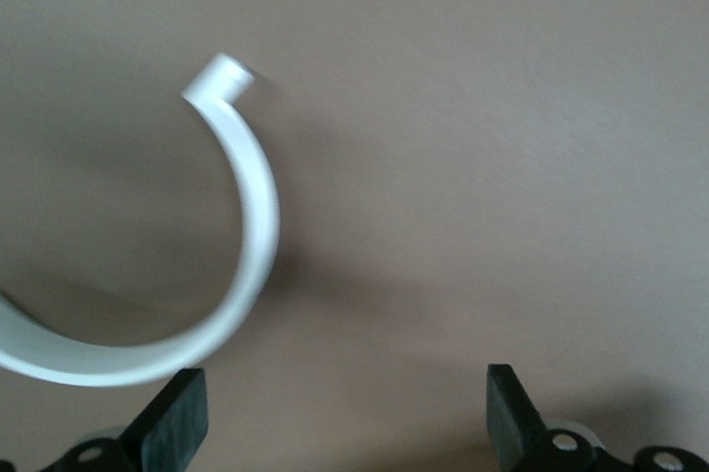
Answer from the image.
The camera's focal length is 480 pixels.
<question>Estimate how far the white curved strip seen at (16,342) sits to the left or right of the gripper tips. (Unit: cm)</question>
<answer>left: 16.2</answer>
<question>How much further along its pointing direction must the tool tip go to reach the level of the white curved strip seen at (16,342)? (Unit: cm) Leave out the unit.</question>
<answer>5.9</answer>
